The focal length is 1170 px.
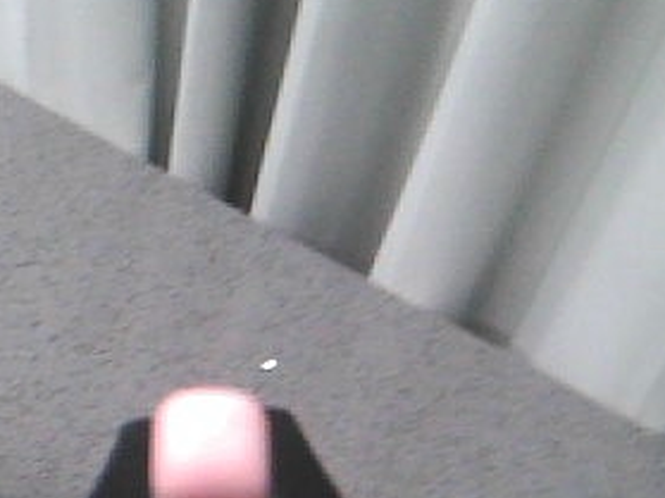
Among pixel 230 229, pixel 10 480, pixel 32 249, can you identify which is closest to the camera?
pixel 10 480

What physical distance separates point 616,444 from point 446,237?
0.451ft

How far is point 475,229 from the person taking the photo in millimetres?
658

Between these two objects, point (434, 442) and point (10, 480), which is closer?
point (10, 480)

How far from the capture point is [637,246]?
2.022 ft

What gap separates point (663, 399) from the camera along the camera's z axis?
0.64 metres

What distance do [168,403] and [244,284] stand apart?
1.892 feet

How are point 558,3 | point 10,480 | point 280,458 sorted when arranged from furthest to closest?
point 558,3 > point 10,480 > point 280,458

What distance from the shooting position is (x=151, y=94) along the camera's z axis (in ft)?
2.39

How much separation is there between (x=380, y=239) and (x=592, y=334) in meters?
0.14

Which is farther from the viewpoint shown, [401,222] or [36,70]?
[36,70]

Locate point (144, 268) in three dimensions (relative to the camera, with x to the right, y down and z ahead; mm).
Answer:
(-106, 11, 658)

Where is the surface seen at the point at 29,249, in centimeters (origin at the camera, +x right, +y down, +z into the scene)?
(-17.0, 0.0, 64.8)

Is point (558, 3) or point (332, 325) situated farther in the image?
point (332, 325)

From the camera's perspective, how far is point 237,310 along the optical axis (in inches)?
25.54

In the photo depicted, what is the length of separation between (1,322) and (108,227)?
0.332 feet

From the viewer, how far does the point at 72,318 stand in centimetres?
61.6

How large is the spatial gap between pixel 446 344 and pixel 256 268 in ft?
0.38

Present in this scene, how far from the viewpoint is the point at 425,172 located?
65.1 cm

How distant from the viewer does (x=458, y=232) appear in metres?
0.66

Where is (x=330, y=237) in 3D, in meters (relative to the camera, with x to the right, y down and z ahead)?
(-0.002, -0.008, 0.742)

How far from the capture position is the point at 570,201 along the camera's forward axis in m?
0.66

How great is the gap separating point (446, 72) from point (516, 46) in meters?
0.06
